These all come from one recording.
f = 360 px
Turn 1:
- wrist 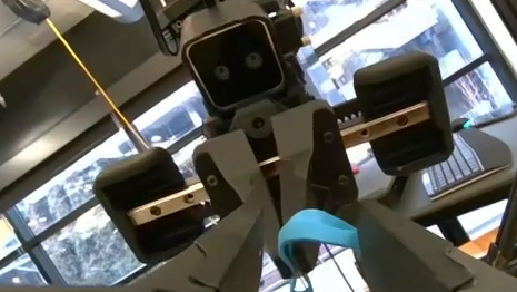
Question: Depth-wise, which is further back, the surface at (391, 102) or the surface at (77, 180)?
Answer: surface at (77, 180)

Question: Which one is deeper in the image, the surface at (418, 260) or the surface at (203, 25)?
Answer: surface at (203, 25)

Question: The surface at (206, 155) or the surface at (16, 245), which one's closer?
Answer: surface at (206, 155)

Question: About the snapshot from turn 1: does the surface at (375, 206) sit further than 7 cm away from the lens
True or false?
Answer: True

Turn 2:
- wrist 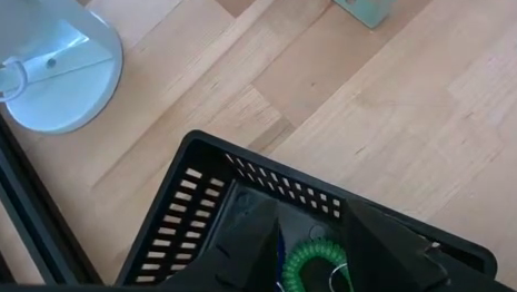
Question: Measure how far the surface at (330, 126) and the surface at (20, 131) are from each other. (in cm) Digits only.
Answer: 24.4

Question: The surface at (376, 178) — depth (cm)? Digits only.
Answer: 21.2

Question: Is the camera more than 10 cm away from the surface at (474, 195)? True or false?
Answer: True

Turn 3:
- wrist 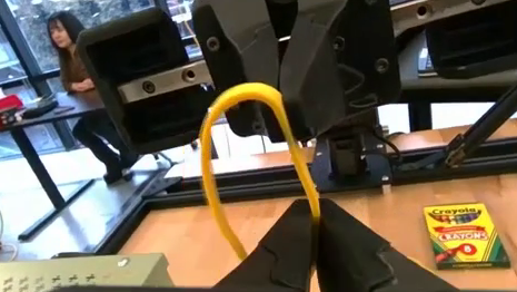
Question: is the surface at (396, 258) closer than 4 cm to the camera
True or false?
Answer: False

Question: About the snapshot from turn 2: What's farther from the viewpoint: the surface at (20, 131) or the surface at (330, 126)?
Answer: surface at (20, 131)

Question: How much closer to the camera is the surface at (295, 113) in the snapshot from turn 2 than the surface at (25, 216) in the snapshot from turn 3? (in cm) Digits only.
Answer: 251.3

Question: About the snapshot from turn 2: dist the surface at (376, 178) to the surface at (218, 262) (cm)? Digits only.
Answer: 16.5

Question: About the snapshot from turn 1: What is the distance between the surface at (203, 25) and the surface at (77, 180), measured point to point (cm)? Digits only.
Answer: 379.6

